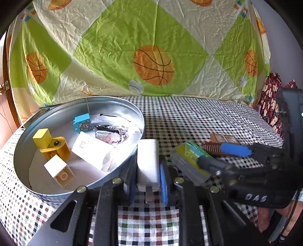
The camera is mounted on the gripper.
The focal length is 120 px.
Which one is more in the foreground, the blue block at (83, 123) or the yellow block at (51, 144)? the yellow block
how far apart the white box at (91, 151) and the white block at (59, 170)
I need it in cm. 6.0 cm
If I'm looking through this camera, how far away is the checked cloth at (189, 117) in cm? 33.3 cm
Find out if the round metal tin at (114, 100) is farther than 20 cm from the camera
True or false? true
